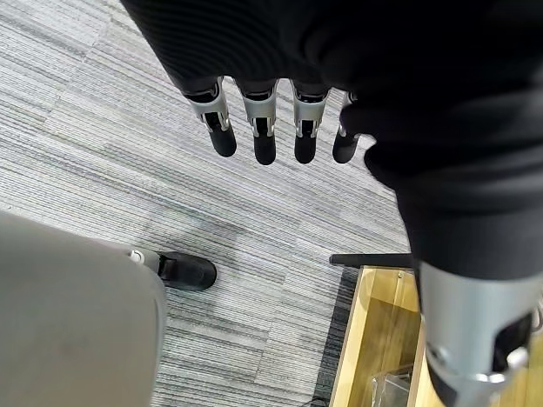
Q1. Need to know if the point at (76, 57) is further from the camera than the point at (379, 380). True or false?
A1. true

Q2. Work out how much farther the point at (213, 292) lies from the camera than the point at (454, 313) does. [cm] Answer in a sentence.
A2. My estimate is 49.4 cm.

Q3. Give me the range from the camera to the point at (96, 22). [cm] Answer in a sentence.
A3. It's 59.0 cm away.

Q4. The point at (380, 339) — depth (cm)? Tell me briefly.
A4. 52.8 cm from the camera.

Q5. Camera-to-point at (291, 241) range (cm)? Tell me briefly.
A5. Approximately 61.8 cm.

